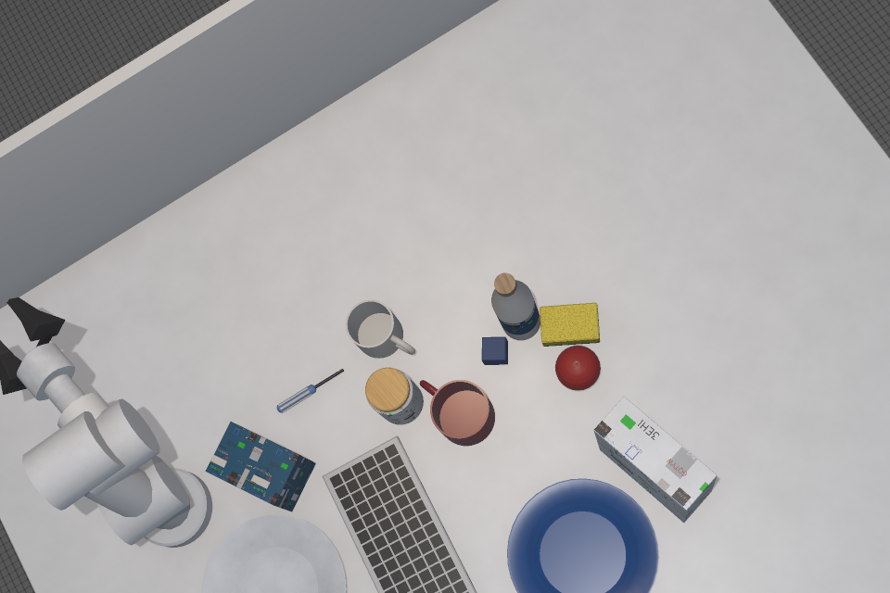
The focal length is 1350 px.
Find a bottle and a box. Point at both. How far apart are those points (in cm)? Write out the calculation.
Bottle: at (515, 308), depth ~ 191.4 cm
Box: at (260, 467), depth ~ 198.1 cm
Offset across the image ~ 43.9 cm
Depth offset = 198.1 - 191.4 = 6.7 cm
Distance = sqrt(offset across the image**2 + depth offset**2) = sqrt(43.9**2 + 6.7**2) = 44.4 cm
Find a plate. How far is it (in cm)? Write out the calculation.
Location: (582, 541)
Opposite edges: (510, 535), (654, 535)
Size in the image = 654 - 510 = 144 px
Actual size ~ 21.0 cm
Depth = focal length * actual size / size in the image = 1350 * 21.0 / 144 = 196.9 cm
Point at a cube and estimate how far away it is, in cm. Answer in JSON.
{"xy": [495, 350], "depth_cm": 203.5}
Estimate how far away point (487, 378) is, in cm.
206.3
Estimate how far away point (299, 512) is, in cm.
205.6
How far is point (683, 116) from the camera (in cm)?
211.8
